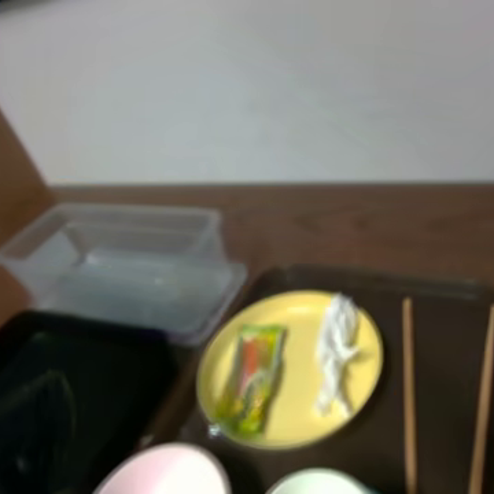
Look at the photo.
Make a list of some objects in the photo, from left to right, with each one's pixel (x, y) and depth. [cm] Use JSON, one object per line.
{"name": "colourful snack packet", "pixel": [242, 406], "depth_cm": 41.8}
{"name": "yellow plate", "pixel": [294, 420], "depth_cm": 40.6}
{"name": "crumpled white tissue", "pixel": [335, 349], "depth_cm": 43.2}
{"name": "wooden chopstick", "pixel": [409, 397], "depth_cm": 39.3}

